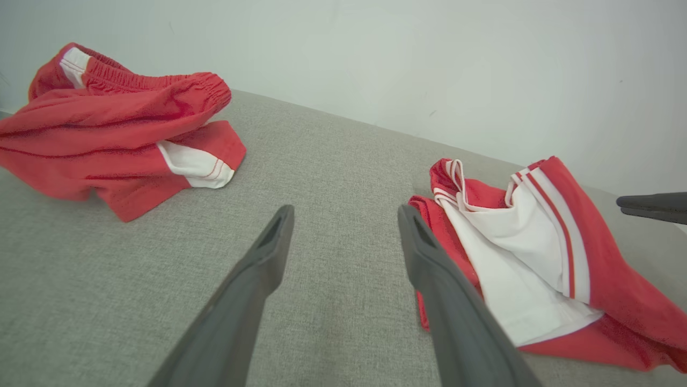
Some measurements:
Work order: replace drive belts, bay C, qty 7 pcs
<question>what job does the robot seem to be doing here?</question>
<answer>It looks like it's handling clothes on a flat surface, maybe to fold or sort them.</answer>
<question>Could you estimate how far the point at column 385, row 164 is from the camera? Use cm.</question>
<answer>30.9 cm</answer>
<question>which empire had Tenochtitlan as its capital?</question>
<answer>Tenochtitlan was the capital of the Aztec Empire.</answer>
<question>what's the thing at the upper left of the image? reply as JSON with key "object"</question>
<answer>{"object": "crumpled clothing with an elastic waistband, probably shorts"}</answer>
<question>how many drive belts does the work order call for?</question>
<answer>The work order calls for 7 pcs.</answer>
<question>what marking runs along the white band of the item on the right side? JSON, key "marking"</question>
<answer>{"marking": "red stripe"}</answer>
